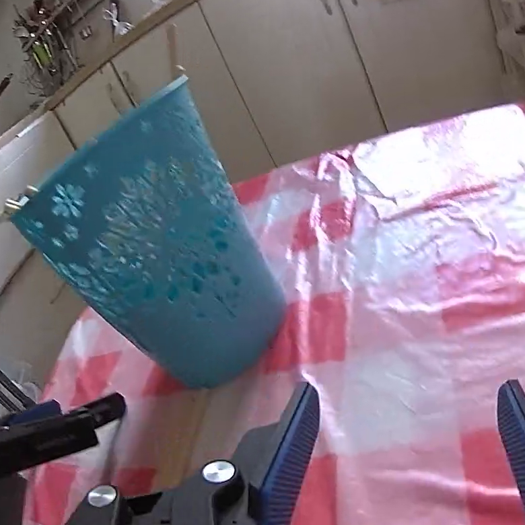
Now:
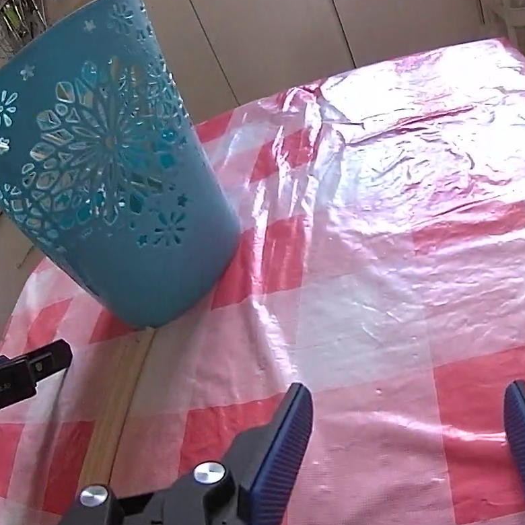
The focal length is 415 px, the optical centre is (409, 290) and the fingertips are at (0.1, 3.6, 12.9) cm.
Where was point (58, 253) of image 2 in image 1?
[120, 322]
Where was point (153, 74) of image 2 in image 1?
[204, 165]
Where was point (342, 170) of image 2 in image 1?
[377, 247]
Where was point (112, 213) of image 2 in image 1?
[174, 292]
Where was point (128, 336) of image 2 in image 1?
[183, 394]
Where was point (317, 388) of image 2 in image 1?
[362, 449]
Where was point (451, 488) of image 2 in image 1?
out of view
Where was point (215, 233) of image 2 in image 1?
[263, 304]
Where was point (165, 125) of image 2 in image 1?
[218, 214]
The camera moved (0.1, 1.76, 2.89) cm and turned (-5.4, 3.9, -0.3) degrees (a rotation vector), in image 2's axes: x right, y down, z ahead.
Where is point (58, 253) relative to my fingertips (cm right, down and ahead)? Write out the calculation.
In image 1: (120, 322)
Lens distortion: too large to triangulate
Depth ≈ 14.4 cm
Right of the camera ≈ -16.7 cm
Down from the camera ≈ -1.8 cm
Offset = (right, down, depth) - fingertips = (-16.7, -1.8, 14.4) - (0.1, 3.6, 12.9) = (-16.8, -5.4, 1.5) cm
Would closing now pinch that exact spot? no
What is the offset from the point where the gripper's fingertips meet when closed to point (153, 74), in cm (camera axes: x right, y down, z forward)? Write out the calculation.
In image 1: (204, 165)
Lens distortion: too large to triangulate
Depth ≈ 14.2 cm
Right of the camera ≈ -11.6 cm
Down from the camera ≈ -9.8 cm
Offset = (right, down, depth) - fingertips = (-11.6, -9.8, 14.2) - (0.1, 3.6, 12.9) = (-11.7, -13.4, 1.3) cm
Would closing now pinch that exact spot? no
